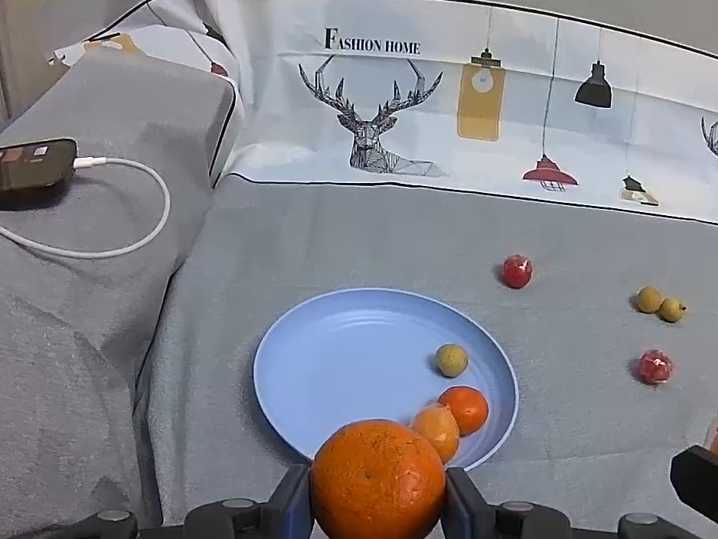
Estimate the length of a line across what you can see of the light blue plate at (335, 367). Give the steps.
Actual size ≈ 20.2 cm
Edges: (252, 368), (517, 383)
Size in the image = √((517 − 252)² + (383 − 368)²) = 265 px
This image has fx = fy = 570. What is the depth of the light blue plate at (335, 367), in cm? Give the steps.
Depth = focal length × actual size / size in the image = 570 × 20.2 / 265 = 43.4 cm
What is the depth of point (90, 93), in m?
0.428
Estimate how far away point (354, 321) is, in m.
0.482
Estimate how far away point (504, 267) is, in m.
0.570
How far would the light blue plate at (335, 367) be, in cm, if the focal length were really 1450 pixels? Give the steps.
Depth = focal length × actual size / size in the image = 1450 × 20.2 / 265 = 110.5 cm
